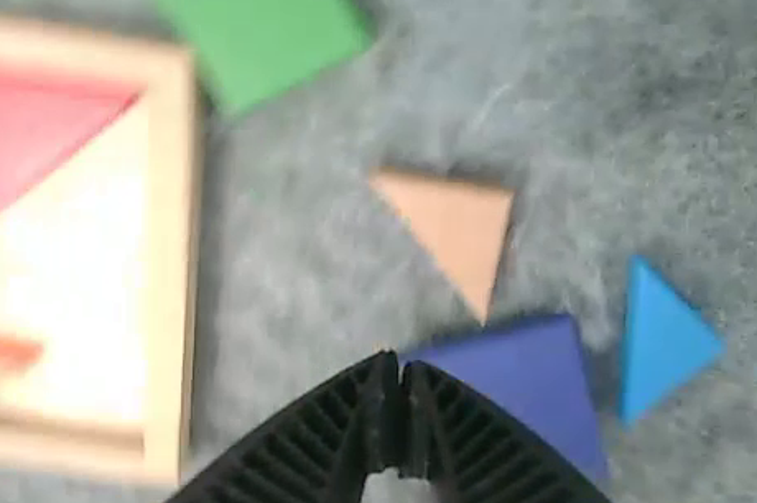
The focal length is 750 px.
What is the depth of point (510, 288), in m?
0.19
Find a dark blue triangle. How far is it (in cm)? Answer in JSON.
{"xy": [527, 377], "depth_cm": 19.5}
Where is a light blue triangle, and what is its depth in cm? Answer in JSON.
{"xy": [660, 336], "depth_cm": 18.8}
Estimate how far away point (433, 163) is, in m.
0.18
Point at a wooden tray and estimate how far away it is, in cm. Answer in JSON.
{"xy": [171, 247], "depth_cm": 18.1}
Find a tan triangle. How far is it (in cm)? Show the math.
Position in the image: (451, 226)
Opposite edges: (427, 249), (501, 189)
Apparent span = sqrt((501 - 427)^2 + (249 - 189)^2) = 95 px
Actual span: about 2.4 cm
Depth = focal length * actual span / apparent span = 750 * 2.4 / 95 = 18.9 cm
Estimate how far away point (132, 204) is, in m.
0.18
